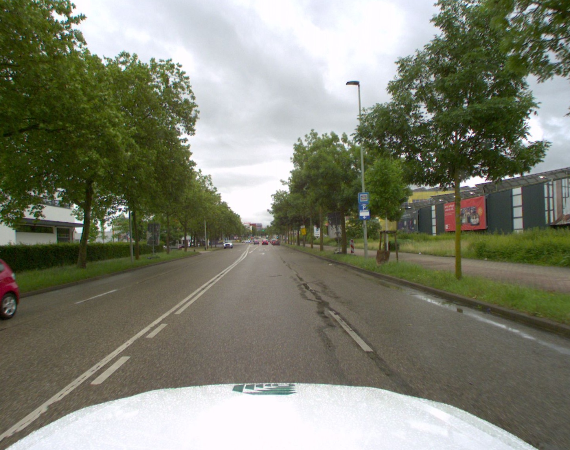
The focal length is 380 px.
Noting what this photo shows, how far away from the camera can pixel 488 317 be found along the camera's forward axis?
24.3ft

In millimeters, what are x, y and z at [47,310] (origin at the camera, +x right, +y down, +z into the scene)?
(-6001, 2131, 9098)

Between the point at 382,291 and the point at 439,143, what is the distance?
17.1 ft

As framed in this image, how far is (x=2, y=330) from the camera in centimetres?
695

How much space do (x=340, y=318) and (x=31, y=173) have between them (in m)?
24.2

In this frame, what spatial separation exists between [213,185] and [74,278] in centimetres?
3932

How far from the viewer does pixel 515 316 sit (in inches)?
294

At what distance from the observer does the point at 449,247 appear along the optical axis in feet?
82.2

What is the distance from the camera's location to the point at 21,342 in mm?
5936

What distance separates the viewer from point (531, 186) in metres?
33.0

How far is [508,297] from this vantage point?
839 cm

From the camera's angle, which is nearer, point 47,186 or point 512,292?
point 512,292

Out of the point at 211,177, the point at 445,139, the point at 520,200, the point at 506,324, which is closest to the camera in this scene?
the point at 506,324

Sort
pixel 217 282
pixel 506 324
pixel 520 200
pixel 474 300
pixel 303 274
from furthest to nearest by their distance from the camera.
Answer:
pixel 520 200
pixel 303 274
pixel 217 282
pixel 474 300
pixel 506 324

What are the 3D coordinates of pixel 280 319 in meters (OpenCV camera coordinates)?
(-0.12, 1.79, 7.22)

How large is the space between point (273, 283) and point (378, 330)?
707 cm

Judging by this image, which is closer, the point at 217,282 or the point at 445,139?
the point at 445,139

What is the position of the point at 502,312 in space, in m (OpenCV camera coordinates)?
(4.25, 1.72, 7.81)

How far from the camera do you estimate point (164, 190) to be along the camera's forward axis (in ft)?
84.0

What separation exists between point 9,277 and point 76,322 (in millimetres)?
2565

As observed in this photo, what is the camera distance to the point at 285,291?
1108 cm

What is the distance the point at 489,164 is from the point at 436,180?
59.8 inches

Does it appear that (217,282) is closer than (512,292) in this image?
No
